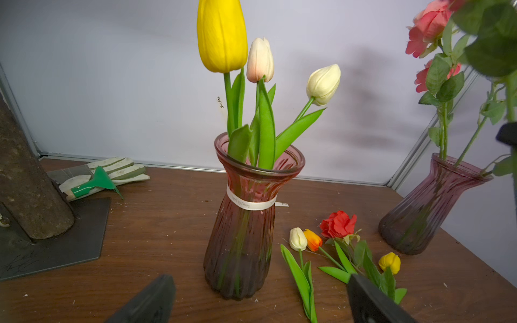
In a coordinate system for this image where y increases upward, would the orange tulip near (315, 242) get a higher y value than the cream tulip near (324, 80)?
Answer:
no
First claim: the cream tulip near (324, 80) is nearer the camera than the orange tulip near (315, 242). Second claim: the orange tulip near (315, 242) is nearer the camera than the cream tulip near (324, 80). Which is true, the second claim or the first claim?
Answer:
the first claim
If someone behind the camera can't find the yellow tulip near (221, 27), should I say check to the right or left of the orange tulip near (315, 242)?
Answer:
left
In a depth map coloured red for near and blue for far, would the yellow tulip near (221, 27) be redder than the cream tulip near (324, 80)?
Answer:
yes
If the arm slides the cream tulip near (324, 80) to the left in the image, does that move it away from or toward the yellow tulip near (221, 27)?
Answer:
toward
